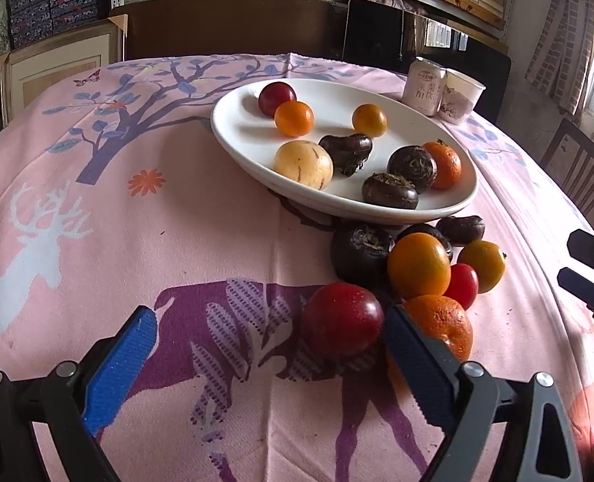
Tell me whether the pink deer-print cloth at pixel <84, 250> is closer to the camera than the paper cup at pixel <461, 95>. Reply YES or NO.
YES
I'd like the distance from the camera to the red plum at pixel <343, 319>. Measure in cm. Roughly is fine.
~12 cm
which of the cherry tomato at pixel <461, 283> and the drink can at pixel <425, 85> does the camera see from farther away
the drink can
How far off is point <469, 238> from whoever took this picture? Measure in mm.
~181 mm
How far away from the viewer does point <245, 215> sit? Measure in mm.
~195 mm
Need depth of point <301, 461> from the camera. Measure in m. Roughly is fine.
~0.10 m
